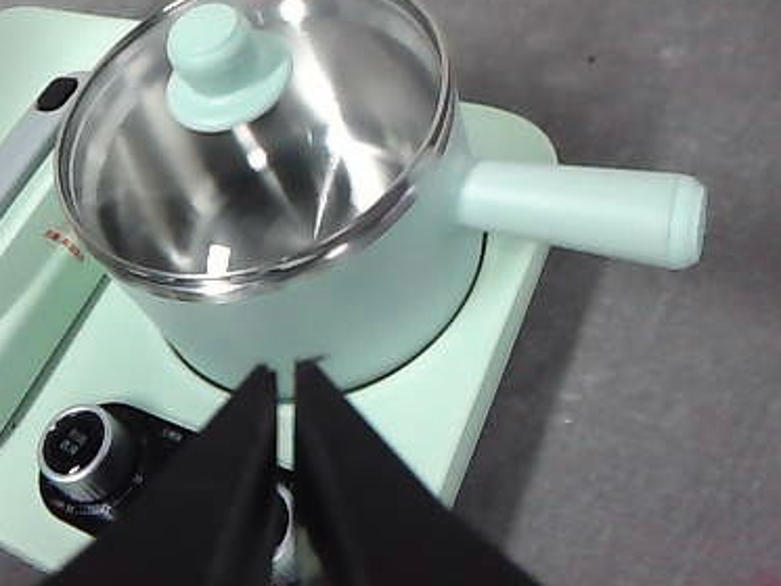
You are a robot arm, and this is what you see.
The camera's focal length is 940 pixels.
> In this image, is the lid less than 400 millimetres from the tips of the fingers? Reply YES or NO.
YES
